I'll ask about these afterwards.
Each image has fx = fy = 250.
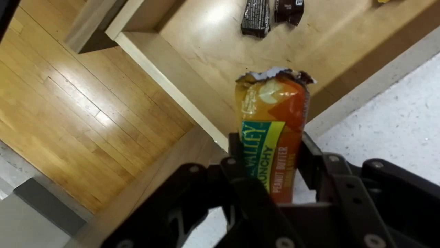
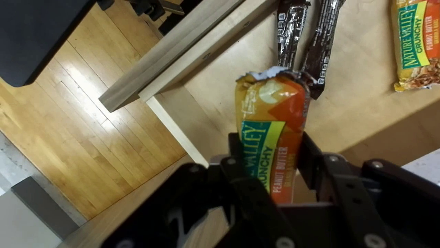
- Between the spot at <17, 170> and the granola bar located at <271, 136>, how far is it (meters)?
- ~1.804 m
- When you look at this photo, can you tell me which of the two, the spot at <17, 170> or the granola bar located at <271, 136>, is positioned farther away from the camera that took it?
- The spot at <17, 170>
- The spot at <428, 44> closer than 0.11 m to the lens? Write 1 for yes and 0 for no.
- 0
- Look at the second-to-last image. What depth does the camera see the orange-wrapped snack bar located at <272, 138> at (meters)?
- ~0.142 m
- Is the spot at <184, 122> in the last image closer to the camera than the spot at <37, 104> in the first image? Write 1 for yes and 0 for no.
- 1
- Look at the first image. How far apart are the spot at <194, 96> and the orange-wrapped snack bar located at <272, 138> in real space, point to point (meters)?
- ~0.169 m
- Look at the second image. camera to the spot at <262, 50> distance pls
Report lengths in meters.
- ~0.326 m
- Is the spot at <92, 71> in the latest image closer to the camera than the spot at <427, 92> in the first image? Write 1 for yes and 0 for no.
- 0
